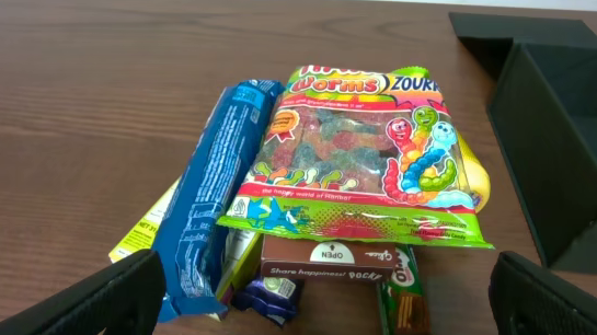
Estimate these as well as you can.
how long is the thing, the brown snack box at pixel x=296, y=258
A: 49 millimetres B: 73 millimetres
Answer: B
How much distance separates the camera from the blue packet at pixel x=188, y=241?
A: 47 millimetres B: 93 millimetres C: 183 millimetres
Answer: C
